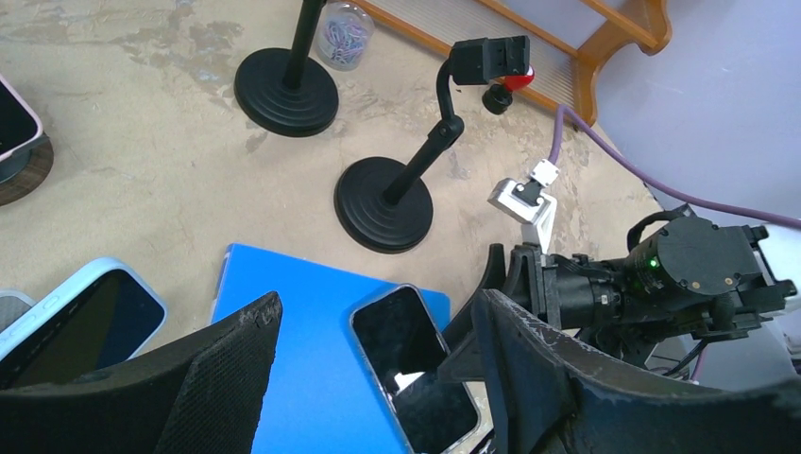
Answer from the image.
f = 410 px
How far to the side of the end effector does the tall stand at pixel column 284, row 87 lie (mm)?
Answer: Left 123mm
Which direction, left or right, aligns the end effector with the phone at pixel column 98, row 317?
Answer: Left
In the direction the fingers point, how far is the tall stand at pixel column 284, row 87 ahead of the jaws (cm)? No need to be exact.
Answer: 33cm
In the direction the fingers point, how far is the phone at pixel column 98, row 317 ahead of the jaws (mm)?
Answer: 34mm
